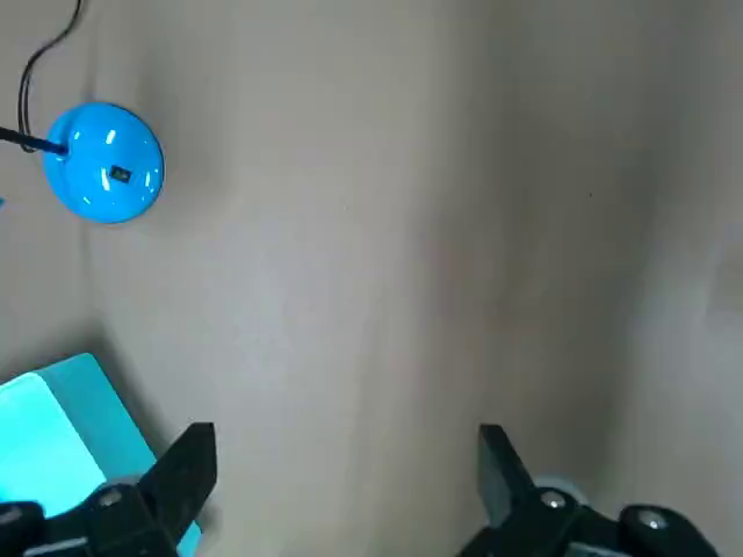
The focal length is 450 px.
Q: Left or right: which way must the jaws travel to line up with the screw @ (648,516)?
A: Right
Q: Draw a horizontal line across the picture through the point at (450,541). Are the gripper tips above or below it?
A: Above
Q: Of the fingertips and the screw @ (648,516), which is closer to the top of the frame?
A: The fingertips
